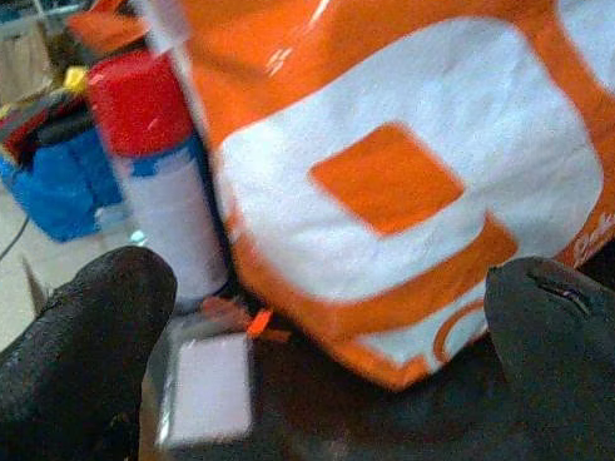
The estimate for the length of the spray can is 19 cm.
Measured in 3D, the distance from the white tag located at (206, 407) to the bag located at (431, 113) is 23 cm.
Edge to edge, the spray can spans 6 cm.
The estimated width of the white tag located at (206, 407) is 6 cm.
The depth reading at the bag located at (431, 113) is 24 cm.
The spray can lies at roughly 31 cm from the camera.
